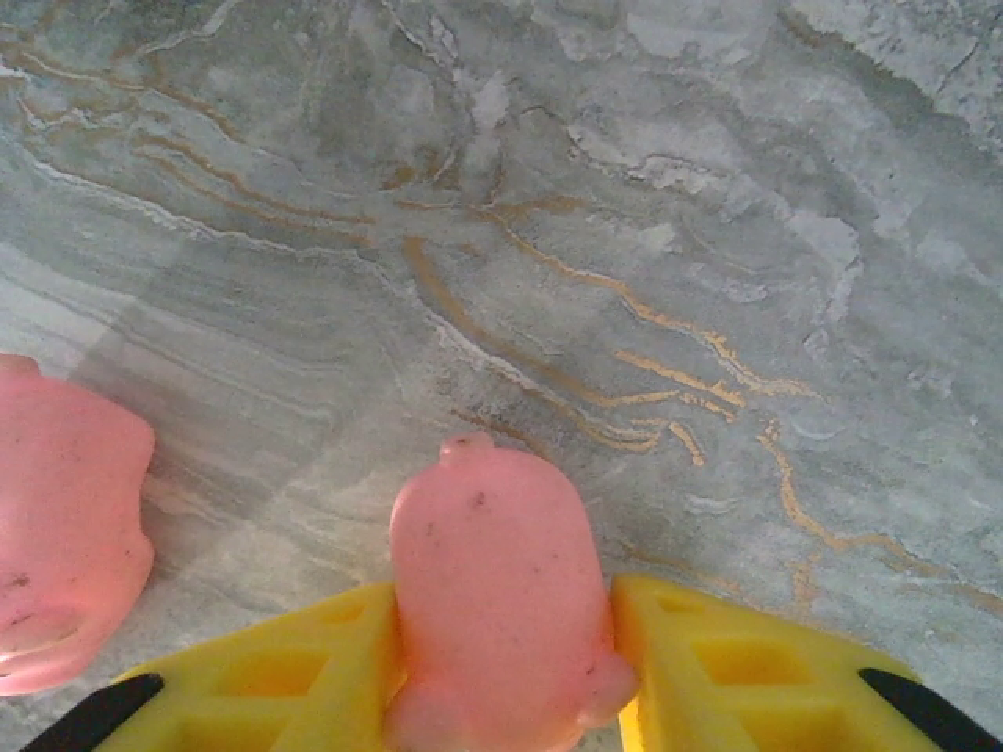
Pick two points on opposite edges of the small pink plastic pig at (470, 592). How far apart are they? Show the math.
Actual span ~ 2.8 cm
Edge pixels: (397, 592), (605, 592)
Apparent span = 605 - 397 = 208 px
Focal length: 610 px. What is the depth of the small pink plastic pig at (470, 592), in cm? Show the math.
Depth = focal length * actual span / apparent span = 610 * 2.8 / 208 = 8.2 cm
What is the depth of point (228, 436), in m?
0.10
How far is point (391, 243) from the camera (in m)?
0.10
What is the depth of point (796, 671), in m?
0.07
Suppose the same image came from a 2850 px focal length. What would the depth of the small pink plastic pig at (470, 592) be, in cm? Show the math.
Depth = focal length * actual span / apparent span = 2850 * 2.8 / 208 = 38.4 cm
